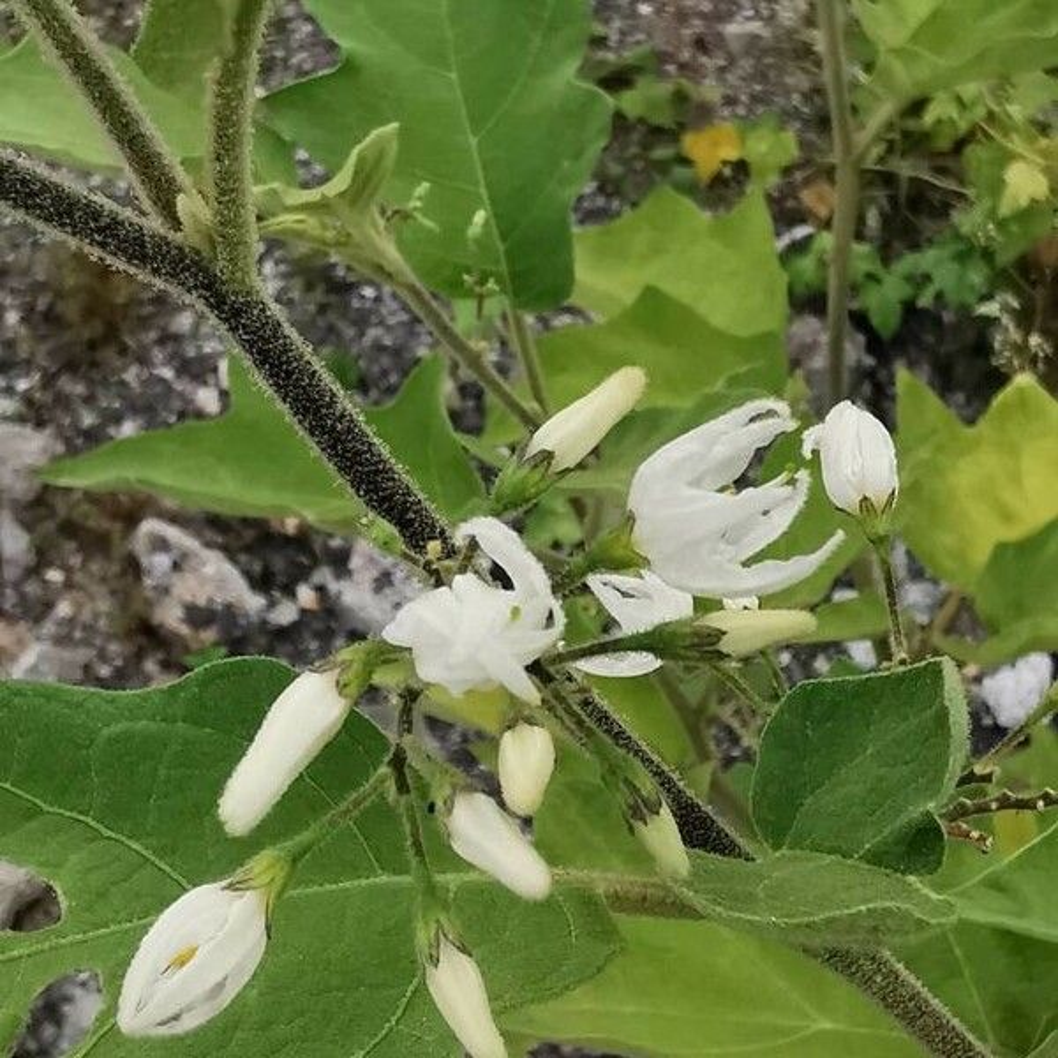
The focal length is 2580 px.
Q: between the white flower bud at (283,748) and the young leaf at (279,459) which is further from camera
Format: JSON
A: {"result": "young leaf"}
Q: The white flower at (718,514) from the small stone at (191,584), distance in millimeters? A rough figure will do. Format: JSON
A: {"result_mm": 246}
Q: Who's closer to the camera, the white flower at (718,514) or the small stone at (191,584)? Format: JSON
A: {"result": "white flower"}
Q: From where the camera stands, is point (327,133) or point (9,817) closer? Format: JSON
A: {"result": "point (9,817)"}
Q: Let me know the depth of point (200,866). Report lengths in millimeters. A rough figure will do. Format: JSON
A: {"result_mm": 205}
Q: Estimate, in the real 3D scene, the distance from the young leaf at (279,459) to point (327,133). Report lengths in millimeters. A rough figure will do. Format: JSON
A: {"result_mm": 37}
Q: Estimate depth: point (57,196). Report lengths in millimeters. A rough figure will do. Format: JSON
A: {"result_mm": 190}
